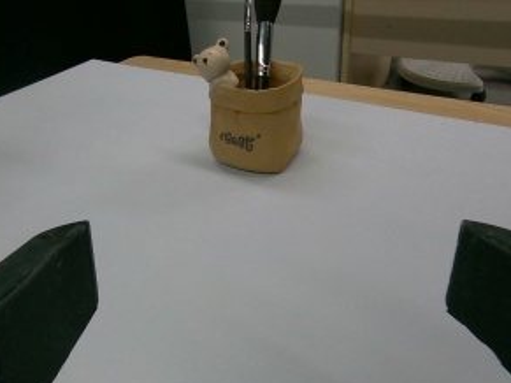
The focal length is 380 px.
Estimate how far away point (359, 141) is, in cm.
36.3
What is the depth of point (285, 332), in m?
0.211
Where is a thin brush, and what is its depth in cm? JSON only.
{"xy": [248, 53], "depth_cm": 33.0}
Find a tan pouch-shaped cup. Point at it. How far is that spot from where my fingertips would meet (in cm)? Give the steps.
Where the fingertips would meet: pixel (266, 232), depth ≈ 11.2 cm
Tan pouch-shaped cup: pixel (257, 134), depth ≈ 30.9 cm
Ahead = object depth - fingertip depth = 30.9 - 11.2 = 19.7 cm
Right of the fingertips ≈ 0.8 cm
Down from the fingertips ≈ -6.8 cm
Distance = √(ahead² + right² + down²) = √(19.7² + 0.8² + (-6.8)²) = 20.9 cm
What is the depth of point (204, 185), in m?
0.332
